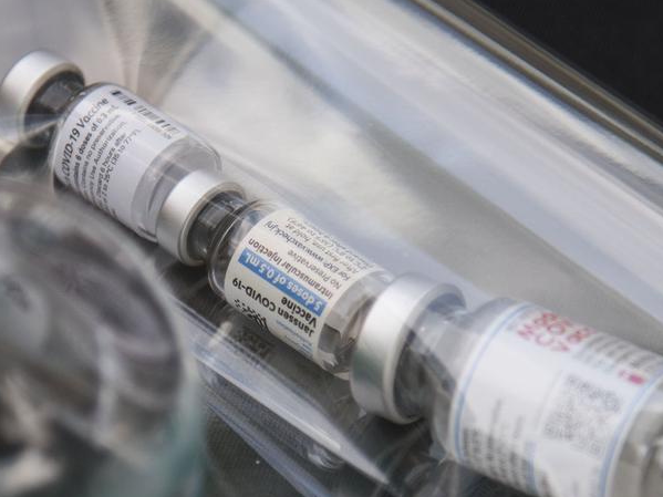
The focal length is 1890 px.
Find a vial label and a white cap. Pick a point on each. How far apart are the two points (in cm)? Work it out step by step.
Vial label: at (550, 406), depth ≈ 25.0 cm
White cap: at (391, 341), depth ≈ 26.4 cm
Gap across the image ≈ 2.3 cm
Depth gap = 26.4 - 25.0 = 1.4 cm
Straight-line distance = √(gap across the image² + depth gap²) = √(2.3² + 1.4²) = 2.7 cm
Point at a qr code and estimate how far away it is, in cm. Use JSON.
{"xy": [582, 415], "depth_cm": 24.8}
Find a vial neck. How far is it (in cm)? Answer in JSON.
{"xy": [428, 359], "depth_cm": 26.7}
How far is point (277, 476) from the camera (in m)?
0.274
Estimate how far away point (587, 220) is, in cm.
29.2
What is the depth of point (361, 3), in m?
0.319
